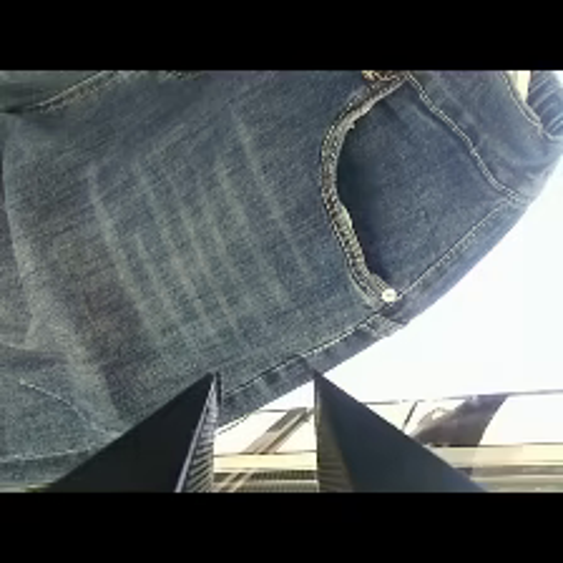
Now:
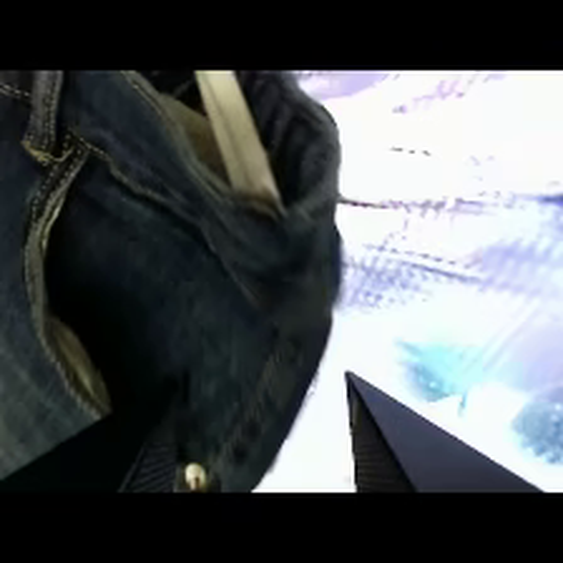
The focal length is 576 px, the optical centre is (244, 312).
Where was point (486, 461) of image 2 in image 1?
on the gripper
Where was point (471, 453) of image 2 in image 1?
on the gripper
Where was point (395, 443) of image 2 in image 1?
on the gripper
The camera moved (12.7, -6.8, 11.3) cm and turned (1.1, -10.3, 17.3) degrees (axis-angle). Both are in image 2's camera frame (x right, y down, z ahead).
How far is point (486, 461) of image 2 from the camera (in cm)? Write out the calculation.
Same point in image 1: it moves with the camera, so can't triangulate
Depth ~ 11.1 cm
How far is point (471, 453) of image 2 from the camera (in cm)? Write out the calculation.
Same point in image 1: it moves with the camera, so can't triangulate
Depth ~ 11.4 cm
